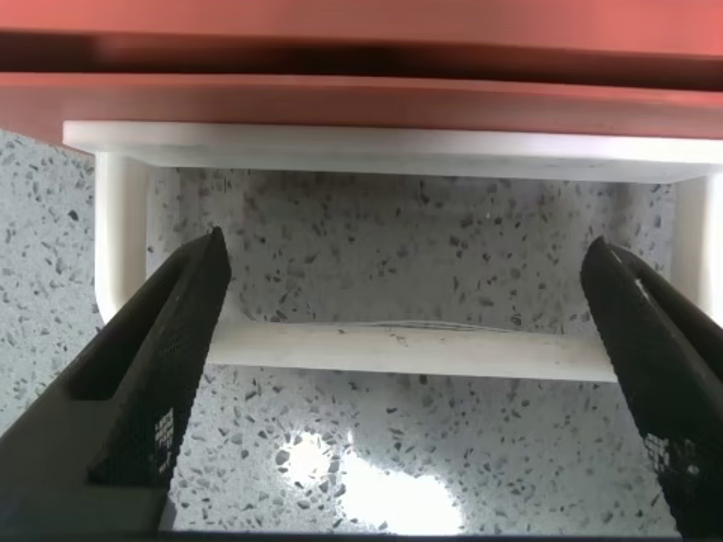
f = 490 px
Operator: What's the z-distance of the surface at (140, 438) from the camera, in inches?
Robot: 3.1
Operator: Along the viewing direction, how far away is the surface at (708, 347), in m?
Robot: 0.086
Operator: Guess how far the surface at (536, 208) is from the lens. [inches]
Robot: 6.0
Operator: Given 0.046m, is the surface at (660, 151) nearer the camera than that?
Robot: No.
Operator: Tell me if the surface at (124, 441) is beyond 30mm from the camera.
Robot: Yes.
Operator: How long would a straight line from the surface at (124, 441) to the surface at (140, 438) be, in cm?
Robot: 0.6
